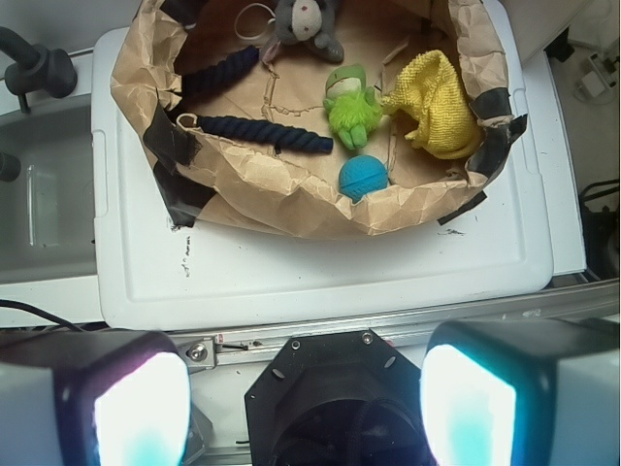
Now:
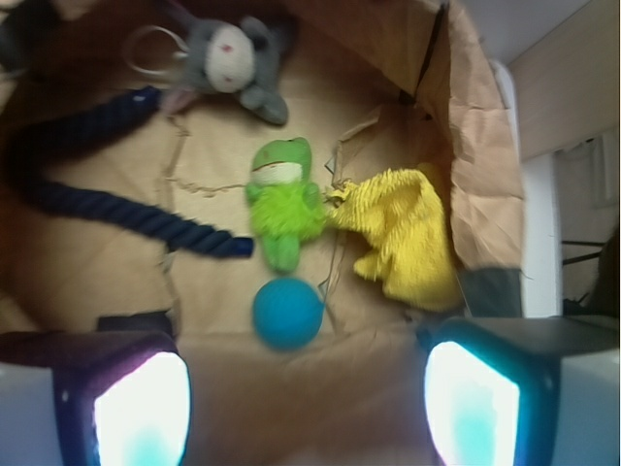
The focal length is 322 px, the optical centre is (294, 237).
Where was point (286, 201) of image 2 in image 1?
[354, 101]
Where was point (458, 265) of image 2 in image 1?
[470, 100]
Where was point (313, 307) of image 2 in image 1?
[380, 168]
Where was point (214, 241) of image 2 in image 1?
[307, 138]
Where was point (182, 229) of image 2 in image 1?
[285, 132]
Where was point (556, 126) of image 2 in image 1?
[536, 29]
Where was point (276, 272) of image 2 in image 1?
[350, 155]
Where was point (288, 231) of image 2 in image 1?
[357, 122]
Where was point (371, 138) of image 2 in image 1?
[406, 60]
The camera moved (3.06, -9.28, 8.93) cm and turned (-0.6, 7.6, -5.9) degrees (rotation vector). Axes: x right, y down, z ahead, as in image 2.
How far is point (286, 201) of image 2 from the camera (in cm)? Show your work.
Same point in image 1: (354, 101)
Lens distortion: small
Corrected for the turn = (354, 101) rotated by (0.6, -7.6, 5.9) degrees = (324, 104)
Shift in y = 104 − 201 = -97 px
Pixels from centre = 104 − 237 = -133 px
Depth = (focal length × move down − pixels from centre × move ahead) ÷ shift = (322 × (-9.28) − (-133) × 8.93) ÷ (-97) = (-2988.16 − (-1187.69)) ÷ (-97) = -1800.47 ÷ (-97) = 18.6 cm
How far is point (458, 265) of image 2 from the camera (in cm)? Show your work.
Same point in image 1: (470, 100)
Lens distortion: too large to triangulate
Depth by eye ≈ 13.1 cm
